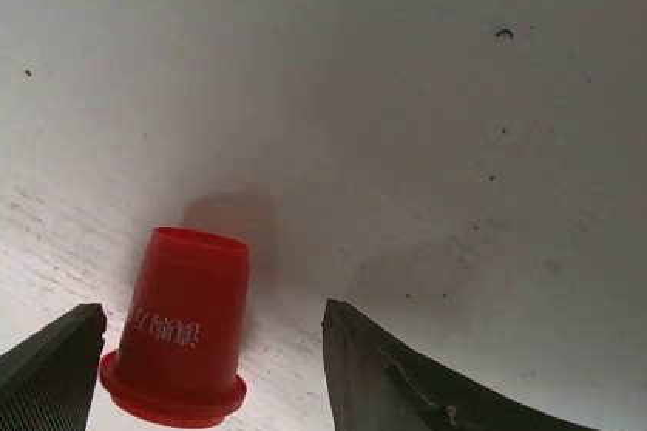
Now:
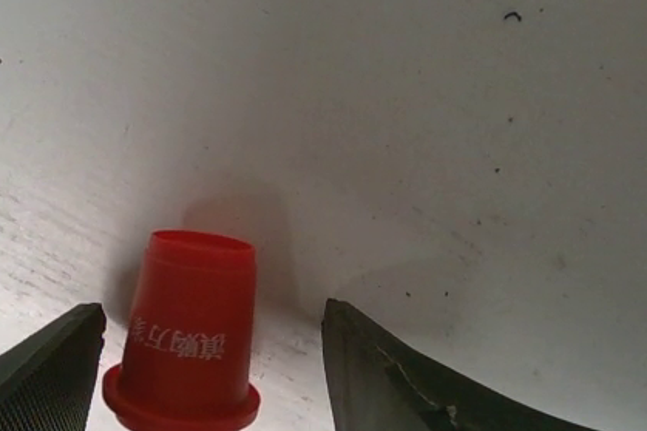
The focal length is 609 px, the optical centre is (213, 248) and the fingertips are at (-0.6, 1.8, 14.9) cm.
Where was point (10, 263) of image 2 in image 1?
[35, 260]
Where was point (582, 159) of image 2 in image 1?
[573, 168]
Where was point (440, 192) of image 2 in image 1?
[438, 197]
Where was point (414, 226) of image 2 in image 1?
[413, 229]
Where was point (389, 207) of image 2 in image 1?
[389, 211]
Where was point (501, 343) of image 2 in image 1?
[498, 343]
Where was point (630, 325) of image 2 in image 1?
[624, 327]
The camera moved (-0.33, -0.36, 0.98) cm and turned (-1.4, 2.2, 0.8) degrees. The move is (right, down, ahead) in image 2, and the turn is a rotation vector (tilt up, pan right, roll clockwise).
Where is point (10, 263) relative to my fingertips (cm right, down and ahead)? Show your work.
In image 1: (35, 260)
Lens distortion: small
Corrected for the turn = (35, 260) rotated by (1.4, -2.2, -0.8) degrees = (9, 248)
Shift in y = 248 - 263 = -15 px
Pixels from centre = 248 - 248 = 0 px
Depth = (focal length · move down - pixels from centre · move ahead) / shift = (609 · (-0.36) - 0 · 0.98) / (-15) = (-219.24 - 0) / (-15) = -219.24 / (-15) = 14.6 cm
Right of the camera = (x - centre x) · depth / focal length = (10 - 213) · 14.6 / 609 = -4.9 cm
Down from the camera = (y - centre y) · depth / focal length = (263 - 248) · 14.6 / 609 = 0.4 cm
Offset = (right, down, depth) - fingertips = (-4.9, 0.4, 14.6) - (-0.6, 1.8, 14.9) = (-4.3, -1.4, -0.3) cm
Between the fingers? maybe
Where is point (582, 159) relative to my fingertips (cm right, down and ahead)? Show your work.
In image 1: (573, 168)
Lens distortion: small
Corrected for the turn = (573, 168) rotated by (1.4, -2.2, -0.8) degrees = (542, 150)
Shift in x = 542 - 582 = -40 px
Pixels from centre = 542 - 213 = 329 px
Depth = (focal length · move right - pixels from centre · move ahead) / shift = (609 · (-0.33) - 329 · 0.98) / (-40) = (-200.97 - 322.42) / (-40) = -523.39 / (-40) = 13.1 cm
Right of the camera ≈ 8.1 cm
Down from the camera ≈ -1.9 cm
Offset = (right, down, depth) - fingertips = (8.1, -1.9, 13.1) - (-0.6, 1.8, 14.9) = (8.7, -3.7, -1.8) cm
Between the fingers? no
